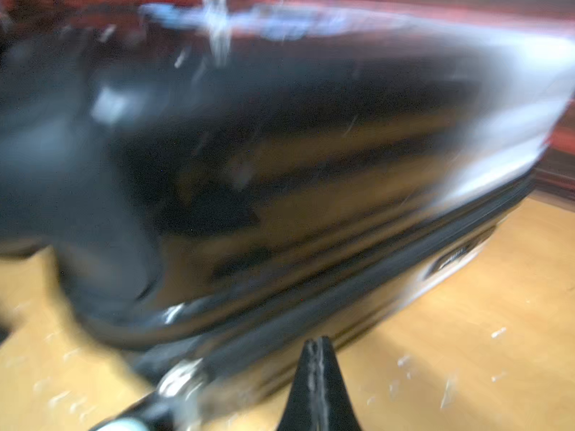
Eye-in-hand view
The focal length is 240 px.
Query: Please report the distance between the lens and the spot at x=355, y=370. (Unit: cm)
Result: The depth is 22.4 cm.
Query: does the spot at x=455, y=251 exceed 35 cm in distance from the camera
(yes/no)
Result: no
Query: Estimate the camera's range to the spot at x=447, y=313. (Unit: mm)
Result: 260 mm.
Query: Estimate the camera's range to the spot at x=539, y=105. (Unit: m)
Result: Approximately 0.128 m.
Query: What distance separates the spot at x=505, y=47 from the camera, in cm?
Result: 9.9 cm, roughly.
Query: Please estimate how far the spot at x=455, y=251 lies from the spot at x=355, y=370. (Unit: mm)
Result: Close to 137 mm.
